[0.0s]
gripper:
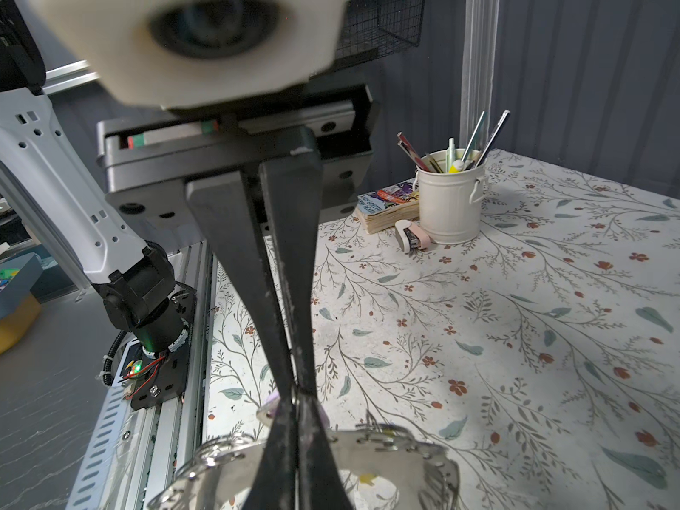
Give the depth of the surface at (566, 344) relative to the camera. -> Roughly 0.336 m.
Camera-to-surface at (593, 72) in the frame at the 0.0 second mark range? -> 0.544 m from the camera.
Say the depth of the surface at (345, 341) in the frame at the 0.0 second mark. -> The camera is 0.377 m from the surface at (345, 341) in the frame at the 0.0 second mark.
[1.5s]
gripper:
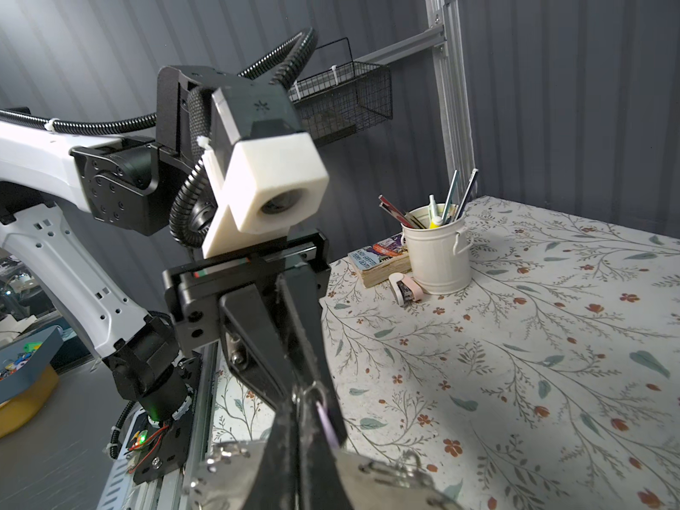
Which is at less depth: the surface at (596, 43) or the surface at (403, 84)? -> Closer: the surface at (596, 43)
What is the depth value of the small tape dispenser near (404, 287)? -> 0.513 m.
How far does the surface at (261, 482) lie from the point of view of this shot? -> Close to 0.061 m.
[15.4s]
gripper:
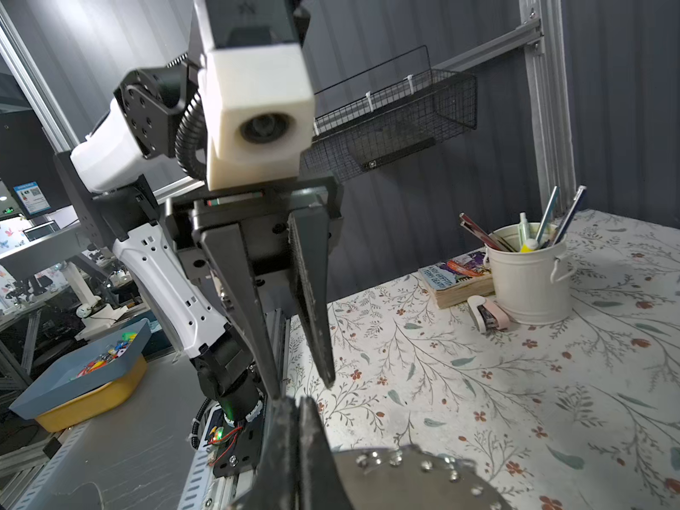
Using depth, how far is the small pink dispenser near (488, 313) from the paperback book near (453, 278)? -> Looks like 0.111 m.
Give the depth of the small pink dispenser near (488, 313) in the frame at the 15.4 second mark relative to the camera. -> Looks like 0.487 m.
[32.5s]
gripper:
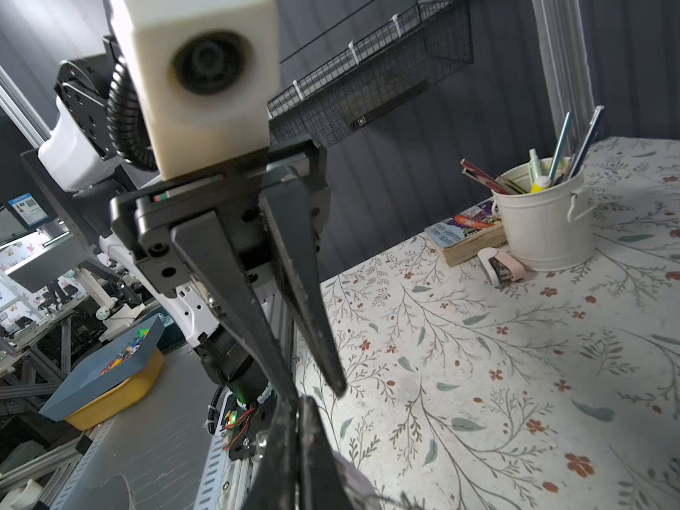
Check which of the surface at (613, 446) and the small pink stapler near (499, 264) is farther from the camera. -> The small pink stapler near (499, 264) is the more distant one.
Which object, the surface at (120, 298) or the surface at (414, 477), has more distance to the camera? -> Farther: the surface at (120, 298)
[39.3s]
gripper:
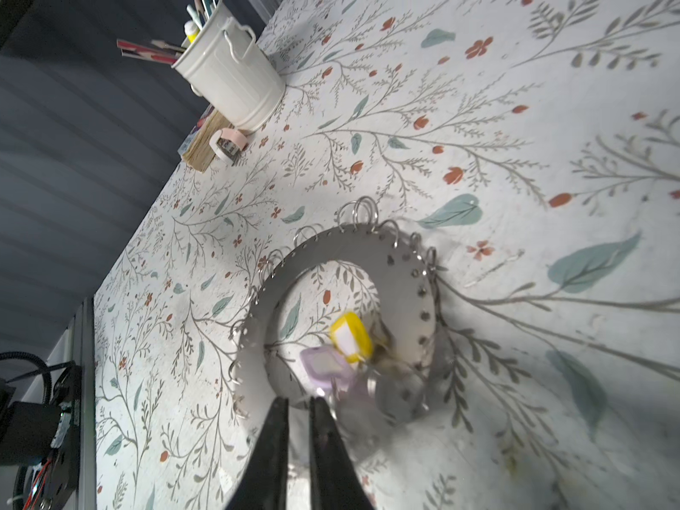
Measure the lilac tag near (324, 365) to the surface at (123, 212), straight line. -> Approximately 0.623 m.
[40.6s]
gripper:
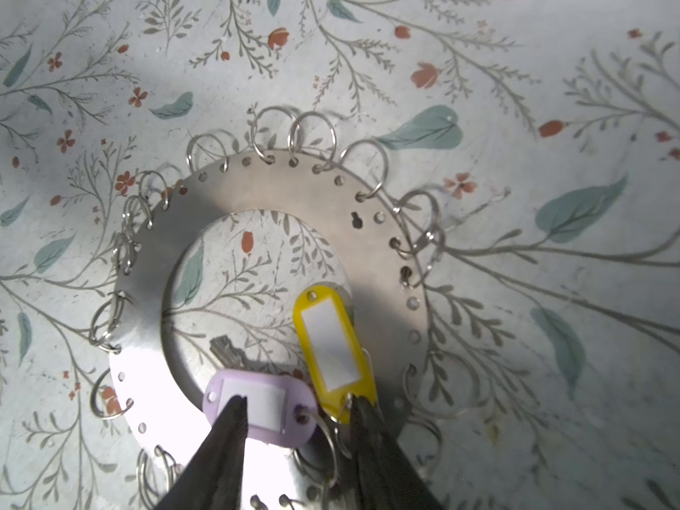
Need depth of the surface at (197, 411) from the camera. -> Its depth is about 0.119 m.
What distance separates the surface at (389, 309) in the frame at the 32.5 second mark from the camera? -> I'd estimate 0.512 m.
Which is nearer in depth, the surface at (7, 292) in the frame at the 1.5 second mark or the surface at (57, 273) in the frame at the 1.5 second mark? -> It looks like the surface at (57, 273) in the frame at the 1.5 second mark is nearer.
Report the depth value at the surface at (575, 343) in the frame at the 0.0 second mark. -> The depth is 0.335 m.
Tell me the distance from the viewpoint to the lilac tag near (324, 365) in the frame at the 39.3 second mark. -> Around 0.150 m.
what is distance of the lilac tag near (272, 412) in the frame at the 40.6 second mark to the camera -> About 0.108 m.
